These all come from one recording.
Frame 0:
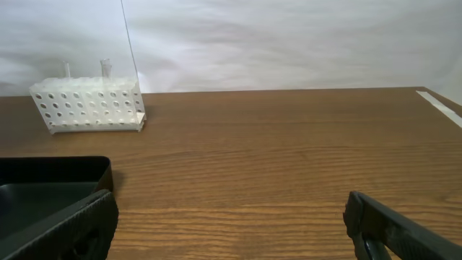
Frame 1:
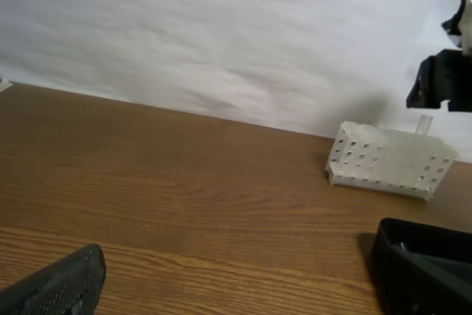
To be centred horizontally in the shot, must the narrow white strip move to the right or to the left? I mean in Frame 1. right
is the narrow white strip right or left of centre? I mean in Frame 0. right
